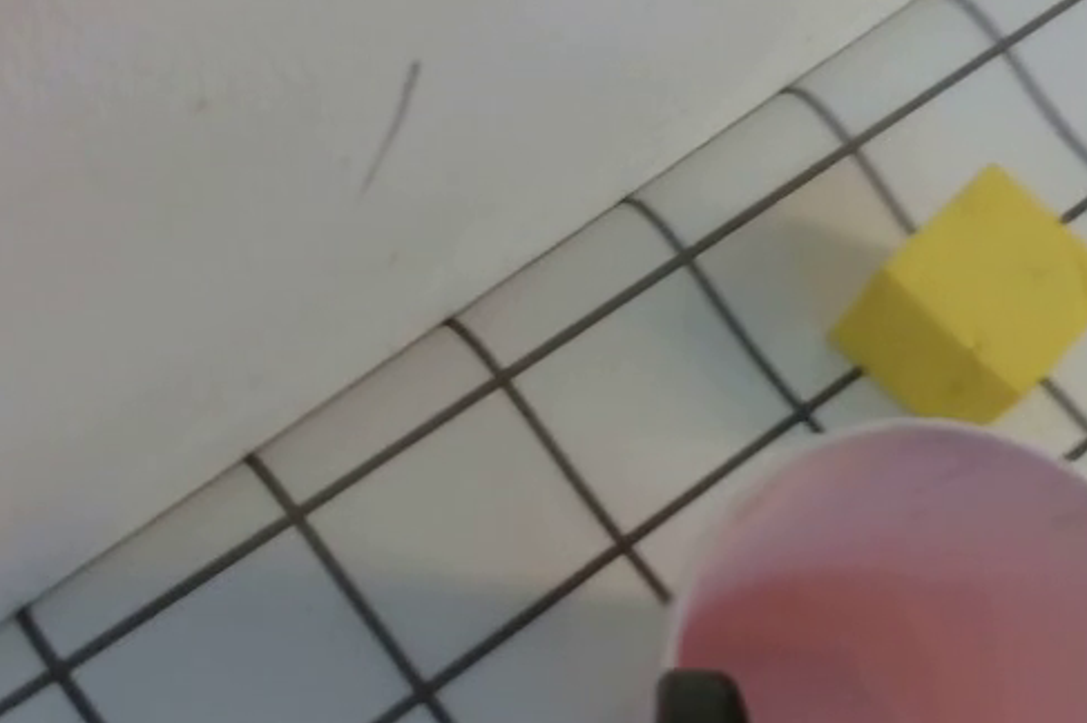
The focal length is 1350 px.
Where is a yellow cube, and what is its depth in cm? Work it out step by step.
Pixel: (980, 293)
Opposite edges: (894, 398), (1059, 216)
Size in the image = sqrt((1059 - 894)^2 + (398 - 216)^2) = 246 px
Actual size: about 4.6 cm
Distance from the camera = focal length * actual size / size in the image = 1350 * 4.6 / 246 = 25.2 cm
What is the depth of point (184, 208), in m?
0.17
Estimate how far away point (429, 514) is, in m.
0.26
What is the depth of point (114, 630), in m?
0.24
